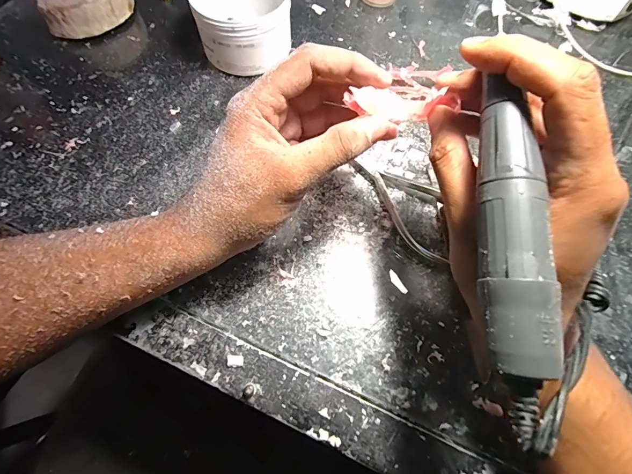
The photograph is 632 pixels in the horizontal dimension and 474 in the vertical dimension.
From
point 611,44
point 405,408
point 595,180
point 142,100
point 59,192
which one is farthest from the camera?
point 611,44

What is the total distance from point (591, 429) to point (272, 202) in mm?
182

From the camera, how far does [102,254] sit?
20.0 cm

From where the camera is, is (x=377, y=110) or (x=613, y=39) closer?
(x=377, y=110)

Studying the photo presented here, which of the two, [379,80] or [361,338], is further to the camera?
[361,338]

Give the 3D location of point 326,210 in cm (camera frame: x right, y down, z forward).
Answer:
(0.9, -2.2, 28.5)

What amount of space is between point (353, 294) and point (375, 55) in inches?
10.26

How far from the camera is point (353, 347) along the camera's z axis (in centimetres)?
24.6

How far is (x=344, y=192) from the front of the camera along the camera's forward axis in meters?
0.292

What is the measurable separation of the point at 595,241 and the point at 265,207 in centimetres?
15.1

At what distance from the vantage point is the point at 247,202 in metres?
0.188

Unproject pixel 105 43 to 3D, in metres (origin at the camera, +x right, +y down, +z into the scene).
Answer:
(-0.227, -0.211, 0.363)

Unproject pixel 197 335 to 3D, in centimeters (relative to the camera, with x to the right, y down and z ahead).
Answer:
(-8.2, 6.8, 24.7)

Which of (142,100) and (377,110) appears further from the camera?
(142,100)

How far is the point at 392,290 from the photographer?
0.861 ft

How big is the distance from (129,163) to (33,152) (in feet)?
0.282

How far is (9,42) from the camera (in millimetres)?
360

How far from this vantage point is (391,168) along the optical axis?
304 millimetres

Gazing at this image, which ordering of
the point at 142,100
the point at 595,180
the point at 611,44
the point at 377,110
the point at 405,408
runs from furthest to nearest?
the point at 611,44
the point at 142,100
the point at 405,408
the point at 377,110
the point at 595,180

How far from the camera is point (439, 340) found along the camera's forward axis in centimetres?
24.6

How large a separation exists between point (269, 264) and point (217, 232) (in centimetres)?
7.5

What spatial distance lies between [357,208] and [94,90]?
280mm

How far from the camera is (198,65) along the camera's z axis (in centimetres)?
34.7
